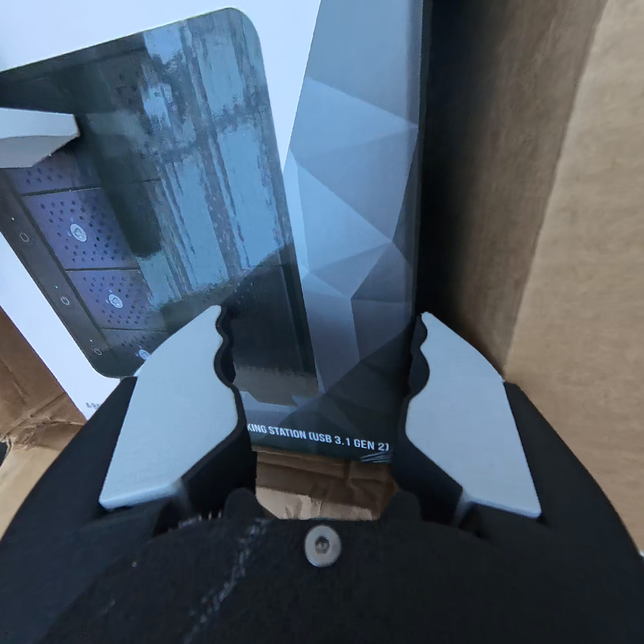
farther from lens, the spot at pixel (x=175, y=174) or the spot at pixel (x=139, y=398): the spot at pixel (x=175, y=174)
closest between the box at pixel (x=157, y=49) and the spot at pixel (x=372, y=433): the box at pixel (x=157, y=49)
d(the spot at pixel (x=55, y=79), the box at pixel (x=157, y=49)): 4 cm
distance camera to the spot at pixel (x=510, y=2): 8 cm
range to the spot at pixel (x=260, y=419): 18 cm
